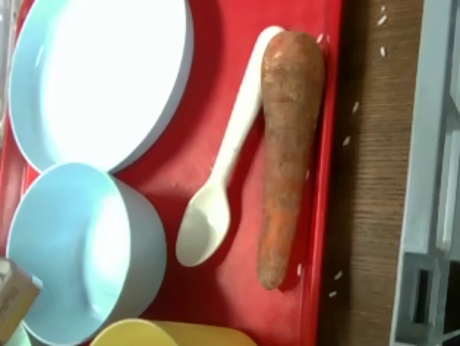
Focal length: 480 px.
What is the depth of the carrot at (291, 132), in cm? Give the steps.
True span ≈ 12.3 cm
Edges: (289, 256), (294, 33)
Apparent span = √((294 − 289)² + (256 − 33)²) = 223 px
Depth = focal length × true span ÷ apparent span = 480 × 12.3 ÷ 223 = 26.5 cm
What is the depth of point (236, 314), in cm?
29.6
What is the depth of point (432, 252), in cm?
15.8
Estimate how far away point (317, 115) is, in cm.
26.9
